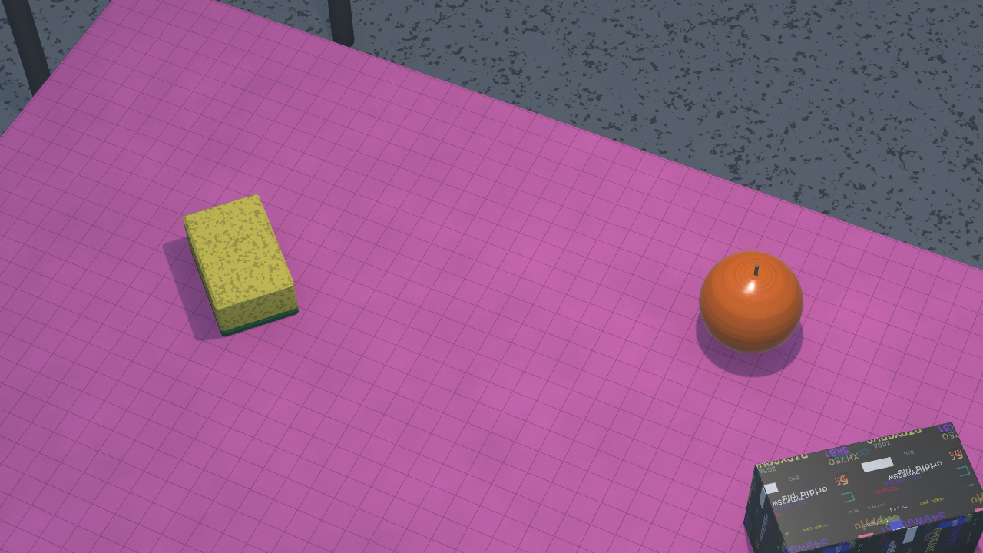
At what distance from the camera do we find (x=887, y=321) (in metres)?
1.311

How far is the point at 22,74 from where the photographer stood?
2395mm

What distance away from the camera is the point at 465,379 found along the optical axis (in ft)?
4.226

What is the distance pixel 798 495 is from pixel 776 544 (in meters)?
0.033

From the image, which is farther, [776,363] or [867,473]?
[776,363]

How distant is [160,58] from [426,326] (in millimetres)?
330

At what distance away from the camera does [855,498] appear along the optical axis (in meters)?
1.145

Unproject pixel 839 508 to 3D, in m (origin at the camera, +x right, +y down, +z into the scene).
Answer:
(0.210, 0.140, 1.140)

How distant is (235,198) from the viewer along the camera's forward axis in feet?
4.537

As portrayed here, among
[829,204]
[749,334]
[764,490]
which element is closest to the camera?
[764,490]

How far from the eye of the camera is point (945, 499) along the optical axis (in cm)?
114.3

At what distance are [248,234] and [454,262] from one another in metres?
0.147

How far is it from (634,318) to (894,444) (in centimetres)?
22.4

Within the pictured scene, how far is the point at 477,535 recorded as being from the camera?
1.218 m

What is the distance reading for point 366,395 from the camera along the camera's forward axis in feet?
4.205

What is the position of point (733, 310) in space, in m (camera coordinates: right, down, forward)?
(0.161, 0.023, 1.252)

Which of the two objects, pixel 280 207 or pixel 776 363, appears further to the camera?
pixel 280 207

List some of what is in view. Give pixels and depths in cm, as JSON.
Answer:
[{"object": "sponge", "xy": [240, 265], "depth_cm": 130.2}]
